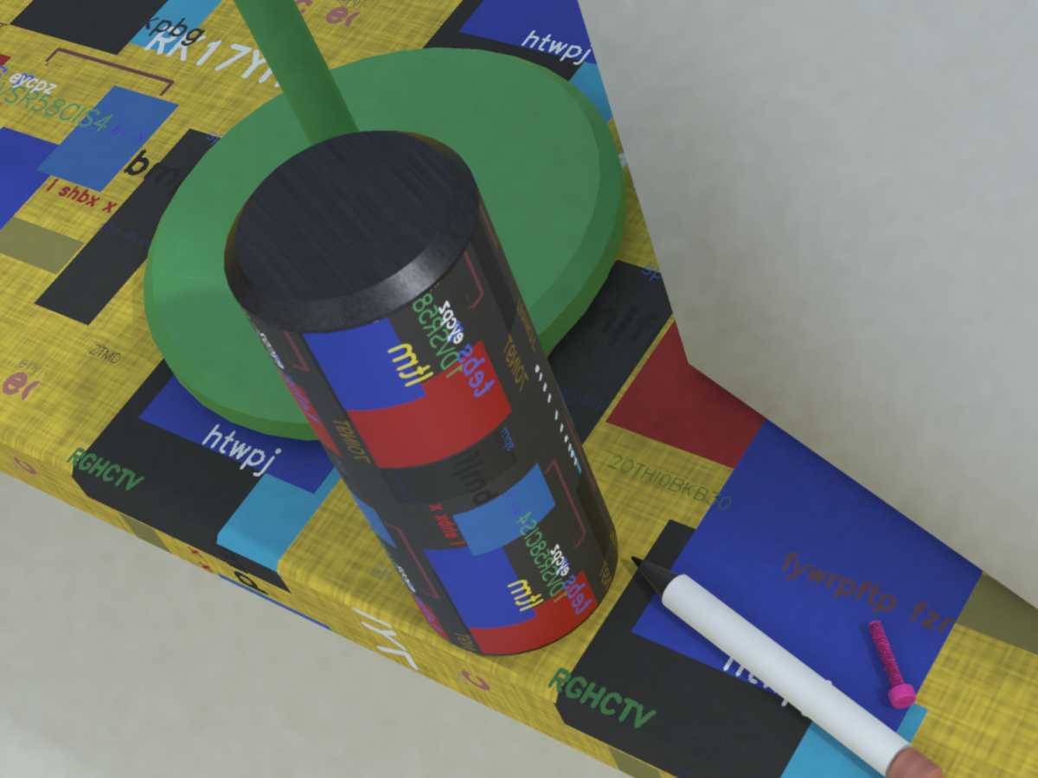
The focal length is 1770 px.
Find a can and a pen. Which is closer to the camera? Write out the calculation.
Can: pixel (426, 384), depth ≈ 35.0 cm
Pen: pixel (789, 677), depth ≈ 40.1 cm
Depths: 35.0 < 40.1
Answer: can
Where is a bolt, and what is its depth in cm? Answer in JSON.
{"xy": [900, 689], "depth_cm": 39.5}
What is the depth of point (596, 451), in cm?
46.5
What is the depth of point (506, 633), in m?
0.421
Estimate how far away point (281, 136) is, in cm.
55.0
